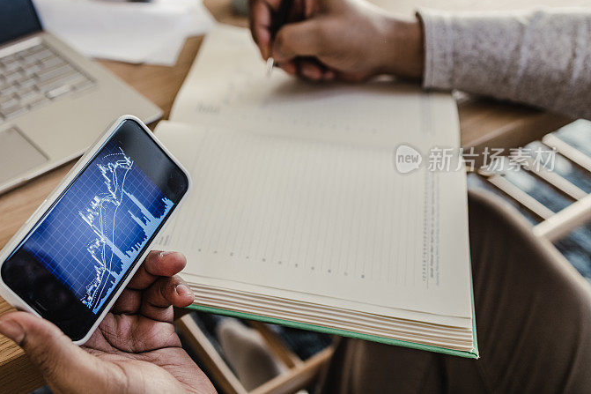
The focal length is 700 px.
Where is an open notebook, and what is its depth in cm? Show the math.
Pixel: (319, 203)
Edges: (179, 94), (477, 351)
Size in pixels = sqrt((477 - 179)^2 + (351 - 94)^2) = 394 px
True size ≈ 30.1 cm
Distance from the camera = focal length * true size / size in pixels = 700 * 30.1 / 394 = 53.5 cm
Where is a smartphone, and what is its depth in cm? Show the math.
Pixel: (92, 231)
Edges: (31, 310), (159, 143)
Size in pixels = sqrt((159 - 31)^2 + (310 - 143)^2) = 210 px
True size ≈ 13.6 cm
Distance from the camera = focal length * true size / size in pixels = 700 * 13.6 / 210 = 45.3 cm
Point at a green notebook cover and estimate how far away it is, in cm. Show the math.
Pixel: (346, 331)
Edges: (188, 308), (476, 345)
Size in pixels = sqrt((476 - 188)^2 + (345 - 308)^2) = 290 px
True size ≈ 19.5 cm
Distance from the camera = focal length * true size / size in pixels = 700 * 19.5 / 290 = 47.1 cm
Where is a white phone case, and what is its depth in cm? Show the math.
Pixel: (46, 206)
Edges: (9, 301), (151, 132)
Size in pixels = sqrt((151 - 9)^2 + (301 - 132)^2) = 221 px
True size ≈ 12.9 cm
Distance from the camera = focal length * true size / size in pixels = 700 * 12.9 / 221 = 40.9 cm
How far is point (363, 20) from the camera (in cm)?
65.8
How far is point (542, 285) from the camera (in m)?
0.58
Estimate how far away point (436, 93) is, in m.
0.65
